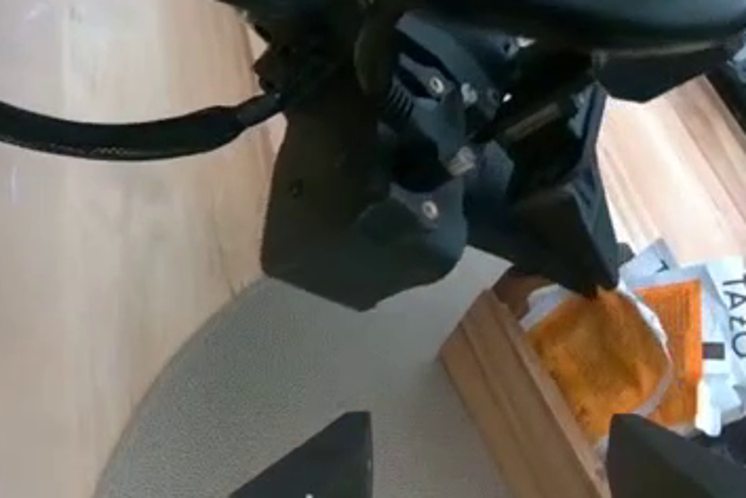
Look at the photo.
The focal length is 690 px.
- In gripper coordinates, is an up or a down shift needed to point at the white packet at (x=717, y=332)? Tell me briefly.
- Move down.
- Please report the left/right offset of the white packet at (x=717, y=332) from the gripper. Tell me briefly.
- That's 97 mm to the right.
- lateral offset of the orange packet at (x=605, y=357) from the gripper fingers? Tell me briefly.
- It comes to 53 mm to the right.
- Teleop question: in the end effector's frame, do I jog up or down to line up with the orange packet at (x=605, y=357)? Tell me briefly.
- It's down in the gripper's frame.
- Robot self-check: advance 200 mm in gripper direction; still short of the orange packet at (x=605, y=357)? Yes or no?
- No.
